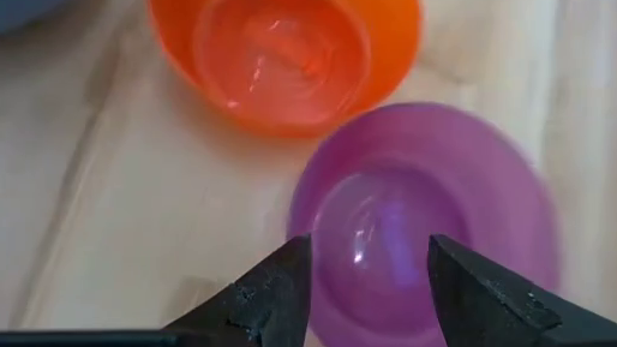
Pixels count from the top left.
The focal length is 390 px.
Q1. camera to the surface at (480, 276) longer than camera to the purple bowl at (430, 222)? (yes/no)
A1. No

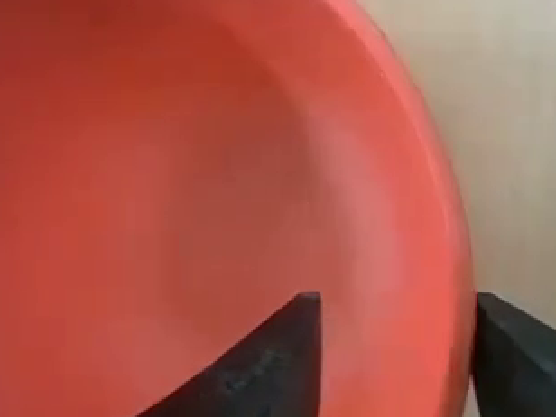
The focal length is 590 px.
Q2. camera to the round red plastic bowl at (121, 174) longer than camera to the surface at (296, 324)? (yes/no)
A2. Yes

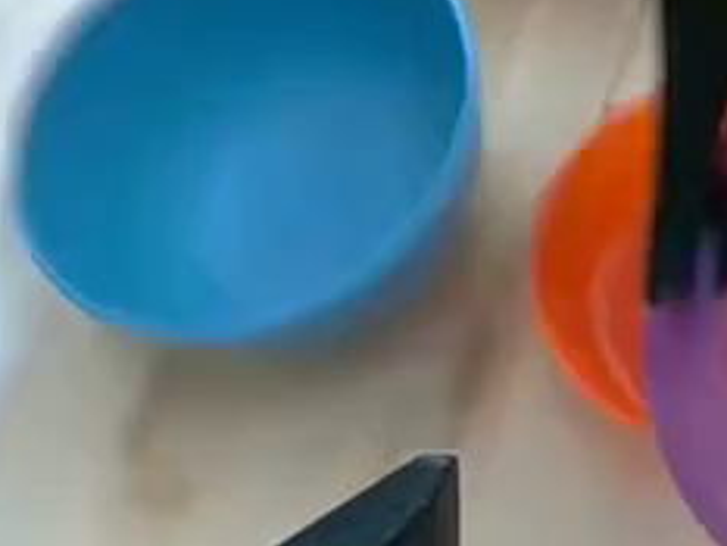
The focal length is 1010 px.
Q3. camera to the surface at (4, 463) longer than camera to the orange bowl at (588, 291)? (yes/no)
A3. Yes

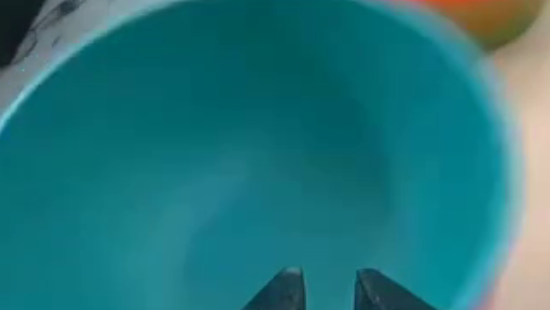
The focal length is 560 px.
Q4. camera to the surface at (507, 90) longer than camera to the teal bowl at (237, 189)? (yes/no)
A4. Yes

